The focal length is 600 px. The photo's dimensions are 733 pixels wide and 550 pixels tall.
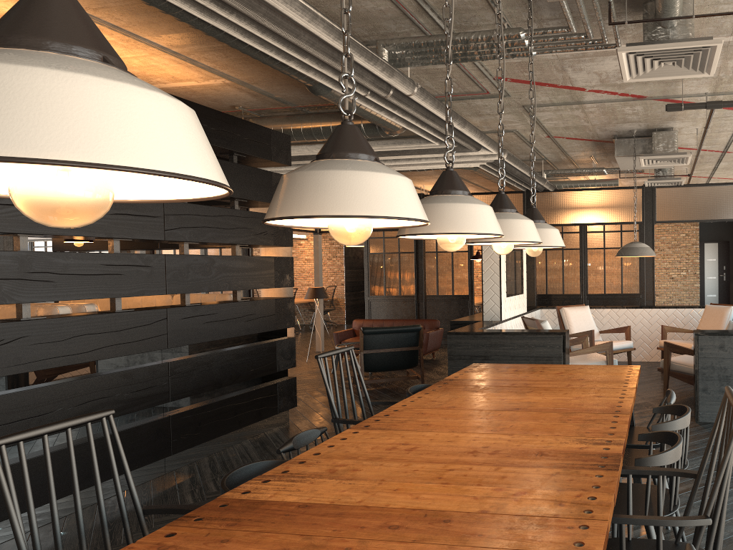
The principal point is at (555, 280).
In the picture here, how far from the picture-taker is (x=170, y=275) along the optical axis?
4.29 m

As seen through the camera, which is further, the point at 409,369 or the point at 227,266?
the point at 409,369

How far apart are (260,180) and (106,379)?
2.14m

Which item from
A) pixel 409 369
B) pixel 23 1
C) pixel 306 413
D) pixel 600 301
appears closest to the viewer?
pixel 23 1

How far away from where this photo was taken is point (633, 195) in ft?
31.7

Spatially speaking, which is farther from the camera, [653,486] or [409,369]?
[409,369]

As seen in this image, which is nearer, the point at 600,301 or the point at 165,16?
the point at 165,16

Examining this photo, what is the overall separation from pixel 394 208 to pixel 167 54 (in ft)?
14.6

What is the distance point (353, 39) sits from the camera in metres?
3.41

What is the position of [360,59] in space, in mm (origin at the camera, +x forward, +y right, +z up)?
(3554, -1168, 1320)

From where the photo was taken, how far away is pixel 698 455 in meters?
4.53

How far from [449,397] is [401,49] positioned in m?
2.28

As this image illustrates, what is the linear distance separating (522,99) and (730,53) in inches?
82.1

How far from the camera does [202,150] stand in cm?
72

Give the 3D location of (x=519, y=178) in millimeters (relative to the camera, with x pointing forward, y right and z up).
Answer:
(8408, -513, 1444)

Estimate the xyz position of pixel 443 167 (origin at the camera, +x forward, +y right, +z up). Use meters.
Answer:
(7.53, -1.42, 1.43)

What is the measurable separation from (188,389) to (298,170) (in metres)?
4.03

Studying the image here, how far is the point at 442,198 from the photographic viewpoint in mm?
1912

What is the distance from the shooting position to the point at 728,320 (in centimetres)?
782

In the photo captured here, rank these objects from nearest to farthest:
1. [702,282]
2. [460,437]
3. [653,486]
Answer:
1. [460,437]
2. [653,486]
3. [702,282]

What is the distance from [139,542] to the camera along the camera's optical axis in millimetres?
1472

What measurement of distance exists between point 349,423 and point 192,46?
3.26m

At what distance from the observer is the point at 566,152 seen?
857cm
